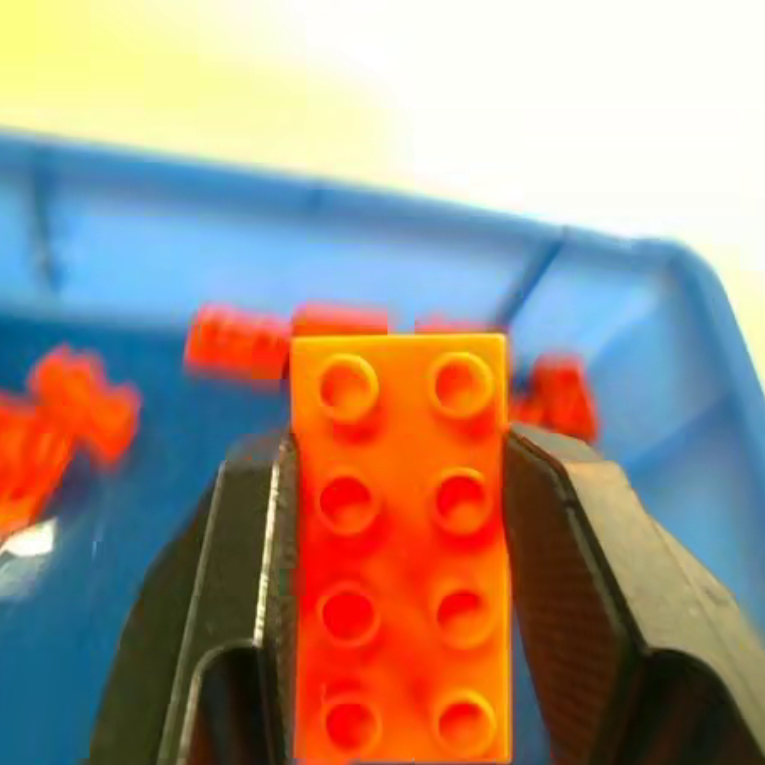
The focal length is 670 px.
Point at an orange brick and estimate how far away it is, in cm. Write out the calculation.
Position in the image: (398, 542)
Edges: (398, 336), (404, 762)
Span in the image = sqrt((404 - 398)^2 + (762 - 336)^2) = 426 px
Real span ≈ 5.9 cm
Distance from the camera = focal length * real span / span in the image = 670 * 5.9 / 426 = 9.3 cm
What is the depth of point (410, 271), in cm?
19.7
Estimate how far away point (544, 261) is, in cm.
19.9
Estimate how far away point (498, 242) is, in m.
0.193
